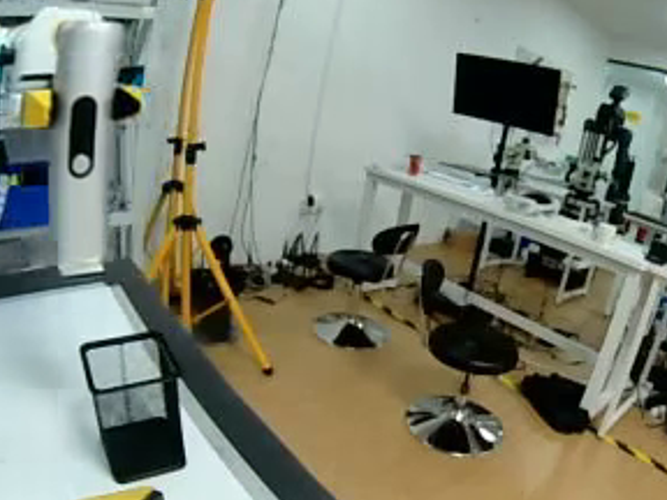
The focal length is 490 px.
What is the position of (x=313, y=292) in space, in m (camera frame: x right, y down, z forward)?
(-0.116, 0.244, 2.815)

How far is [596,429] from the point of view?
1.699 metres

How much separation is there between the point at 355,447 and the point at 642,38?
5353 mm

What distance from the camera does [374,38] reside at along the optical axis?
301.0cm

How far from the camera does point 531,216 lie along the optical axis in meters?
1.951

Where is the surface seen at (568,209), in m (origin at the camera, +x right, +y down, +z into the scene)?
(1.256, -0.237, 2.417)

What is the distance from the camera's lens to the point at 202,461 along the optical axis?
401 millimetres

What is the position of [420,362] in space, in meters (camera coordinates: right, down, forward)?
(0.391, 0.515, 2.171)

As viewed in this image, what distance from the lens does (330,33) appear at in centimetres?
280.9

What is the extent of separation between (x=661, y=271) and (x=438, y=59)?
2.512 meters

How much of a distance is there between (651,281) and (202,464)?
1732 millimetres

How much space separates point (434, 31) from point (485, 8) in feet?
2.109

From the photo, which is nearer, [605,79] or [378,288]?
[378,288]

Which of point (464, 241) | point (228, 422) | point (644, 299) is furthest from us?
point (464, 241)

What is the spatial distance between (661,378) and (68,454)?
105.76 inches

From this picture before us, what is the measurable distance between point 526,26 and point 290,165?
8.626 ft

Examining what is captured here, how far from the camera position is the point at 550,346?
2451 millimetres

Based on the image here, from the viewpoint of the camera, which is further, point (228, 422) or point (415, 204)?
point (415, 204)

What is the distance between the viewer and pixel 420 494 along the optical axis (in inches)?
53.68

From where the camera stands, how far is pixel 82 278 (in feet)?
2.402

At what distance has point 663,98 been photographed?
4508 millimetres

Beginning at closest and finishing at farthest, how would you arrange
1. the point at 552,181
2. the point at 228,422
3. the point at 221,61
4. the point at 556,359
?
the point at 228,422
the point at 556,359
the point at 221,61
the point at 552,181

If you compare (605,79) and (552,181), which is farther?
(605,79)
